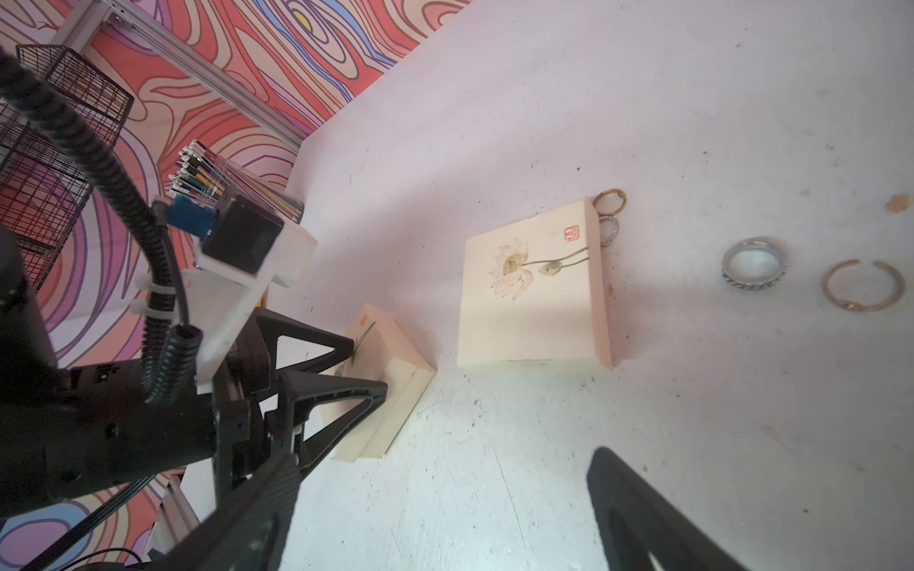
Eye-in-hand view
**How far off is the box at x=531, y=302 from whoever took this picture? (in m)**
0.193 m

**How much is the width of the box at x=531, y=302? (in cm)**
9.1 cm

